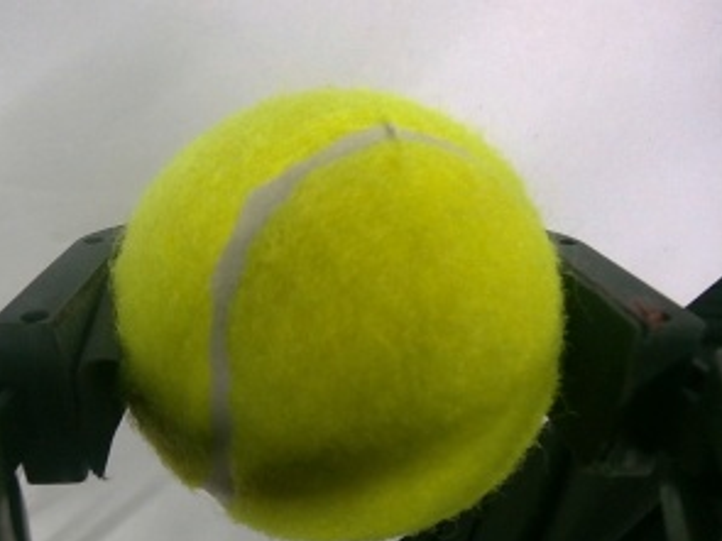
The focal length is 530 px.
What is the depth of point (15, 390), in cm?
7.1
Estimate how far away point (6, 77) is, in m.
0.14
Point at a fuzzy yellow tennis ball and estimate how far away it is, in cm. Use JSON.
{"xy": [334, 277], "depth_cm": 5.2}
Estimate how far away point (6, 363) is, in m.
0.07
